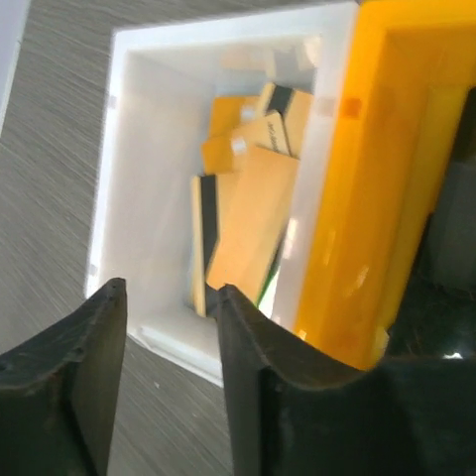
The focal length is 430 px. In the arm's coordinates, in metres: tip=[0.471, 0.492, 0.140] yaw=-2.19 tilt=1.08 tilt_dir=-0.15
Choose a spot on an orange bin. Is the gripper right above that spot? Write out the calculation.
Orange bin: at (441, 47)
Going straight down, the gripper lands at: (300, 274)
Gap right in the image ≈ 0.074 m
Gap up in the image ≈ 0.082 m
Image right, in the arm's axes = (cos(yaw), sin(yaw)) = (cos(-2.19), sin(-2.19)) = (-0.580, -0.814)
Image up, in the arm's axes = (-sin(yaw), cos(yaw)) = (0.814, -0.580)
Move = gap right × image right + gap up × image up = 0.074 × (-0.580, -0.814) + 0.082 × (0.814, -0.580) = (0.024, -0.108) m
Goal = tip + move = (0.471, 0.492) + (0.024, -0.108) = (0.495, 0.384) m
Distance to move = √(0.024² + (-0.108)²) = 0.111 m
Lined up (within 0.02 m)? 0.111 ≥ 0.02, so no
